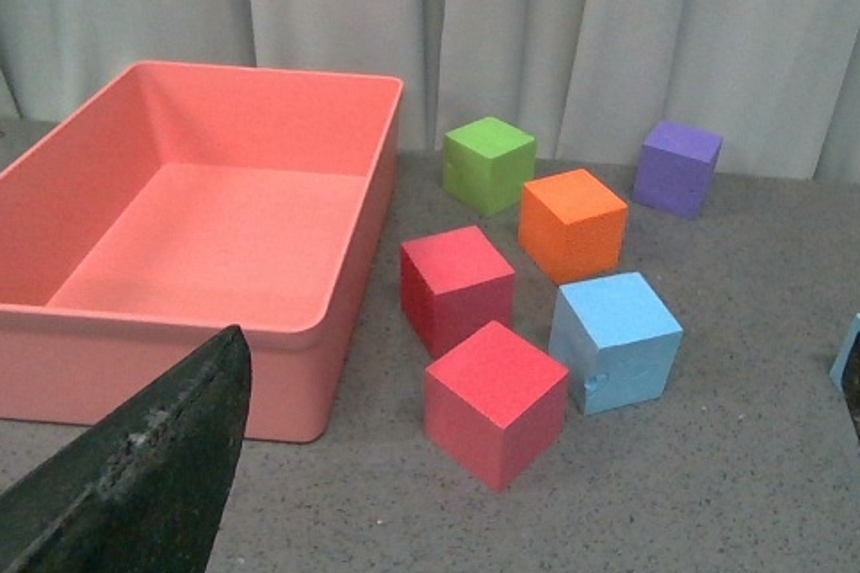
Across, is the red cube @ (x=495, y=390) bigger than 4 cm?
A. No
B. Yes
B.
How far back from the lens is the red cube @ (x=495, y=390)?
A. 15.1 cm
B. 38.6 cm
C. 61.9 cm
D. 24.1 cm
B.
